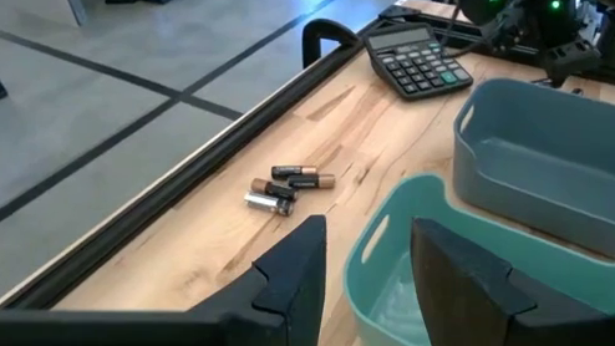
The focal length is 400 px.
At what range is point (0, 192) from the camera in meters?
1.641

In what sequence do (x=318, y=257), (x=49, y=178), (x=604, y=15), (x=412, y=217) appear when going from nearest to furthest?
(x=318, y=257) < (x=412, y=217) < (x=604, y=15) < (x=49, y=178)

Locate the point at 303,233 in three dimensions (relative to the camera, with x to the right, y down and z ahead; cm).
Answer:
(-0.1, 1.4, 9.3)

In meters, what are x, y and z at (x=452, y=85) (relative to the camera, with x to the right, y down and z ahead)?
(0.203, -0.123, 0.548)

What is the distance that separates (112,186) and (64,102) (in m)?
0.784

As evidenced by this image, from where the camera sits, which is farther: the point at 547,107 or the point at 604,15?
the point at 604,15

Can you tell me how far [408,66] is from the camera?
1.891ft

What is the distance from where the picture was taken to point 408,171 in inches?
17.43

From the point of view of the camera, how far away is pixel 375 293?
31.8 centimetres

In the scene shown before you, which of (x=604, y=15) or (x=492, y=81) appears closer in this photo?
(x=492, y=81)

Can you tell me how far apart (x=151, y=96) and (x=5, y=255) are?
39.59 inches

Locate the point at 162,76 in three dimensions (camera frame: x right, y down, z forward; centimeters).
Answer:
(-79.8, -53.5, 227.7)

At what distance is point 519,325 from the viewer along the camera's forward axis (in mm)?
55

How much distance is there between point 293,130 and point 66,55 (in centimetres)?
257.1

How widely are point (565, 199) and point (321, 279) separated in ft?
1.300

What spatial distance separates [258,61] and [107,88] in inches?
32.36

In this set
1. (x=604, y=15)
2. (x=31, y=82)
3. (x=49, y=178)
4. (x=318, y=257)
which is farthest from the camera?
(x=31, y=82)

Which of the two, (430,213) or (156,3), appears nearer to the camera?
(430,213)

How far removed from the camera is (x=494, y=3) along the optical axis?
429 millimetres

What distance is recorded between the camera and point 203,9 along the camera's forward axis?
3.004m

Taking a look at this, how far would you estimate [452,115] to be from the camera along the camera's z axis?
516 millimetres

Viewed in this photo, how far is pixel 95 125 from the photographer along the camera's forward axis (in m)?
1.955

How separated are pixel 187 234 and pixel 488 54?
546mm
